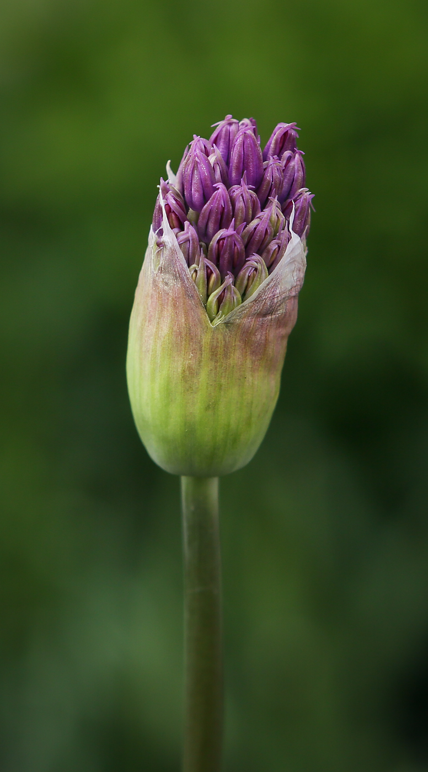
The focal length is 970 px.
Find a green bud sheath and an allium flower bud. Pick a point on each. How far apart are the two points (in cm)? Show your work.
Green bud sheath: at (206, 362), depth ≈ 14.3 cm
Allium flower bud: at (216, 301), depth ≈ 14.2 cm
Difference across the image ≈ 0.9 cm
Depth difference = 14.3 − 14.2 = 0.1 cm
Straight-line distance = √(difference across the image² + depth difference²) = √(0.9² + 0.1²) = 0.9 cm
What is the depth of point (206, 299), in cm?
14.3
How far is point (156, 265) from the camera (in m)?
0.145
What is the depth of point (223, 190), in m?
0.140
